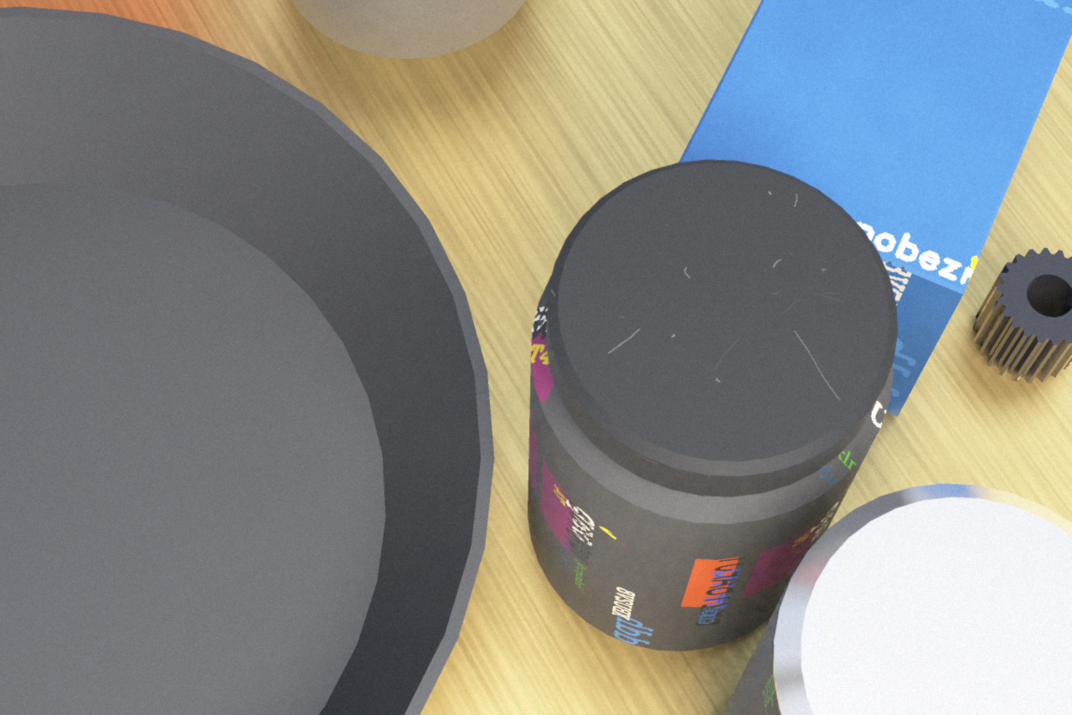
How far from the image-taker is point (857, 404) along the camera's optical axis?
1.006 feet

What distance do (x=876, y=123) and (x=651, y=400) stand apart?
0.115 meters

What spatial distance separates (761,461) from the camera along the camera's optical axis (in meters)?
0.303

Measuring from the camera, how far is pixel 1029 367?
17.10 inches

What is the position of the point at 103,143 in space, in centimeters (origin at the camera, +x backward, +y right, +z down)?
(-44.8, -11.3, -5.6)

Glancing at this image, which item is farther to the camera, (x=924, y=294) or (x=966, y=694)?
(x=924, y=294)

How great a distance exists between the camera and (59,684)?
0.401m

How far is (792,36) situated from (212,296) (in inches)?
6.34

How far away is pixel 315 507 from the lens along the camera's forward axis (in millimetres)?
420

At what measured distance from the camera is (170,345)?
17.20 inches

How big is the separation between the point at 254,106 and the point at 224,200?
1.23 inches

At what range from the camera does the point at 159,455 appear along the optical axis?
1.393 ft

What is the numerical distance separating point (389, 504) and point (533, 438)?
0.244 feet

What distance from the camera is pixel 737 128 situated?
386 millimetres

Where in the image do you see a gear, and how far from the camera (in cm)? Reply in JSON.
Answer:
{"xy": [1020, 326], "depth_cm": 42.0}

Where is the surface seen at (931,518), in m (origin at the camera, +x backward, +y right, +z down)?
(-0.296, 0.068, 0.028)

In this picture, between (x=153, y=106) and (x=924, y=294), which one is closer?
(x=924, y=294)

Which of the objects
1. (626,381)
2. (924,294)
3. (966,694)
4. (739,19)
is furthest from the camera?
(739,19)
